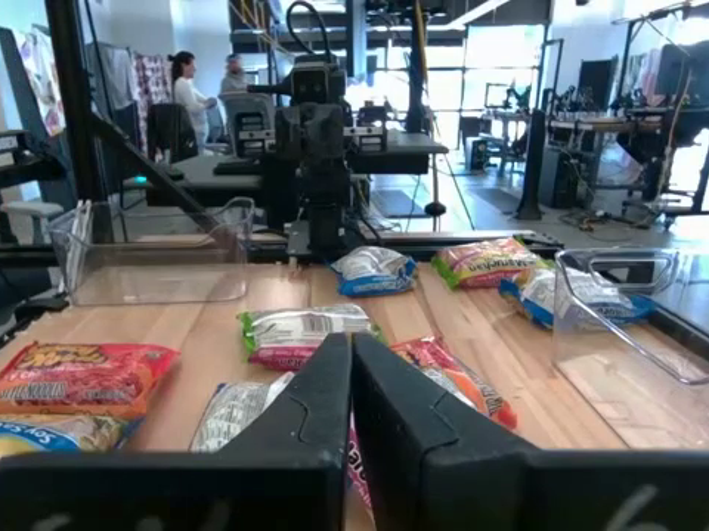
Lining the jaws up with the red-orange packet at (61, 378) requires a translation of 8 inches left and 6 inches down.
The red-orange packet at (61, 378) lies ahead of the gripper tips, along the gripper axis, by 9 inches.
